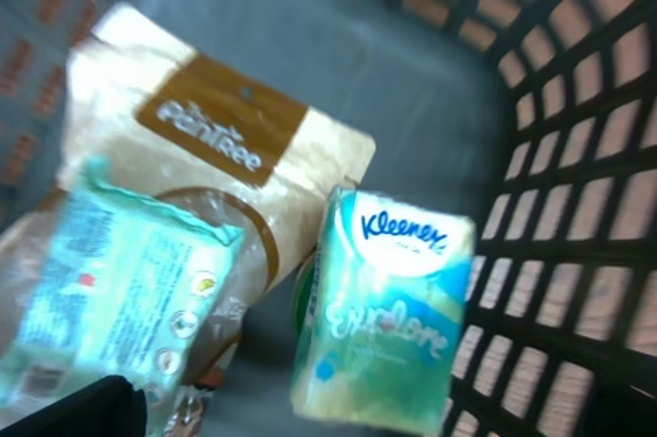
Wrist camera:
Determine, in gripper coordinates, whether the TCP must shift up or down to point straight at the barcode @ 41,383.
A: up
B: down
B: down
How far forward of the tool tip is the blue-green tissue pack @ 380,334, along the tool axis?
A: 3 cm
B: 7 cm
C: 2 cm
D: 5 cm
D: 5 cm
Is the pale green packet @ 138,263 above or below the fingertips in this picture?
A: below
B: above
B: above
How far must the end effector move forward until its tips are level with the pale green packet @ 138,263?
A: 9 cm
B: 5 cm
A: 9 cm
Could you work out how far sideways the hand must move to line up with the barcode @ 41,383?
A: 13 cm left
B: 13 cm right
A: 13 cm left
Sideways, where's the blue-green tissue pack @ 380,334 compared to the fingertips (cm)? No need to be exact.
1 cm right
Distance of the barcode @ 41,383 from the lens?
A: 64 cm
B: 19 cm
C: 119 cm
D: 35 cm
B: 19 cm
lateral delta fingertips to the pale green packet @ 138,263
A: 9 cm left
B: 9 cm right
A: 9 cm left
